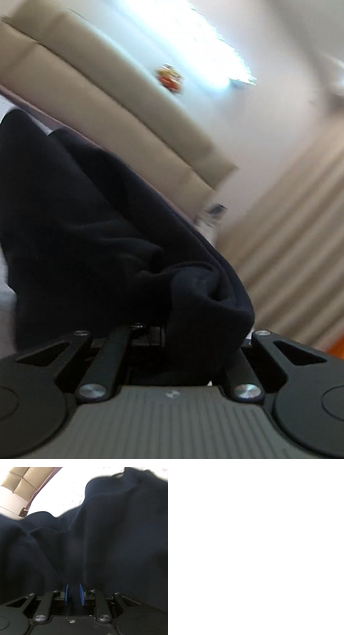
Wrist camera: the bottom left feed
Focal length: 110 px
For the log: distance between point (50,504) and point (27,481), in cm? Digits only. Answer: 98.6
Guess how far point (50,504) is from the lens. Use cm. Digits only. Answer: 72.6
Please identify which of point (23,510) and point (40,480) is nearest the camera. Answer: point (40,480)
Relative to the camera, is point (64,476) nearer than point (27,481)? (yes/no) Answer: Yes.
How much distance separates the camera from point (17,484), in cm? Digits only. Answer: 118.1
